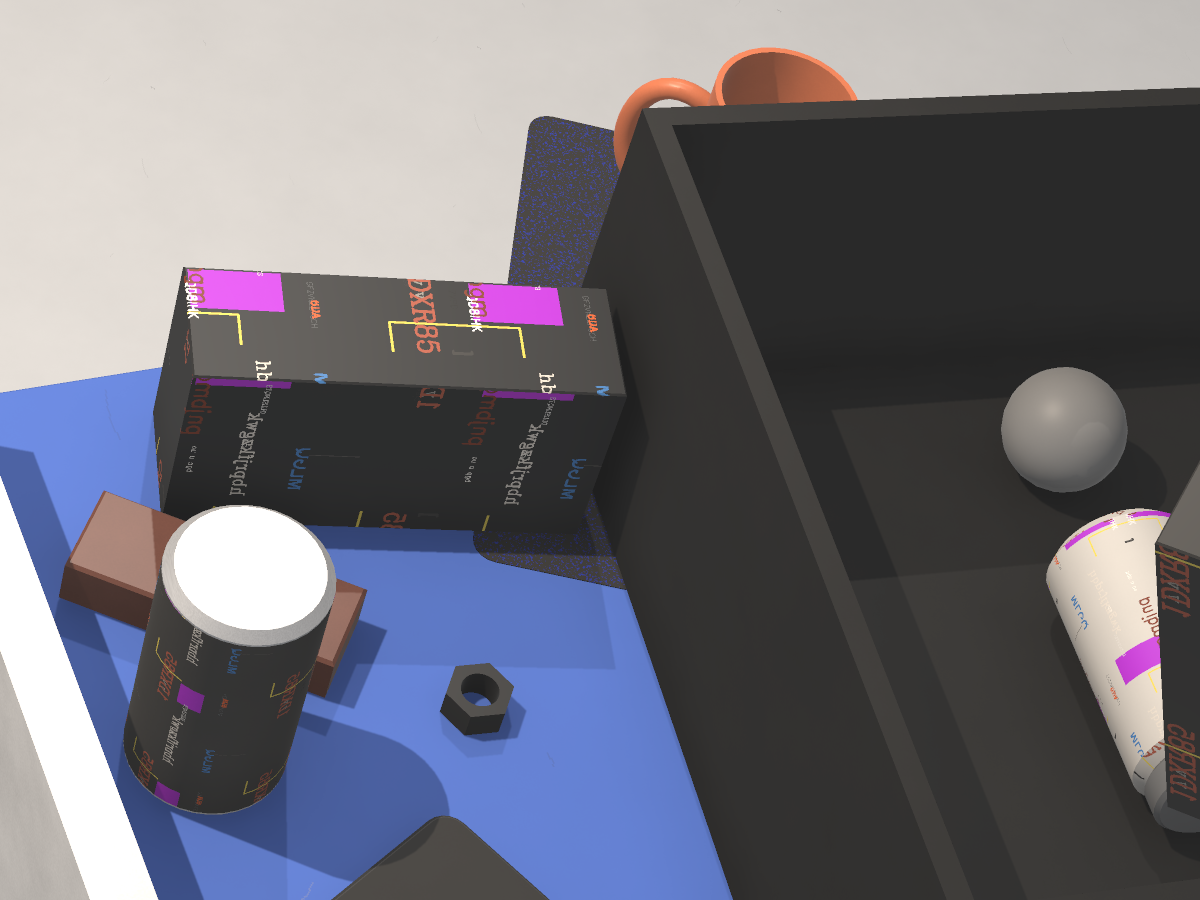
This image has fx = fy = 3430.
Depth estimate for the box at x=386, y=400, please. I need it in m. Number only. 1.40
Depth estimate for point x=1145, y=581, please. I need it in m. Number only. 1.46
Depth estimate for the can at x=227, y=658, please. I need it in m. Number only. 1.27
Depth estimate for the nut at x=481, y=685, please. I need it in m. Number only. 1.42
Depth estimate for the ball at x=1064, y=429, please. I need it in m. Number only. 1.53
Depth estimate for point x=736, y=707, please. I need it in m. Number only. 1.37
Can you tell how far point x=1072, y=457 is from the camera, in m? Number only. 1.53
Report the depth value at point x=561, y=340. I need it in m. Number only. 1.43
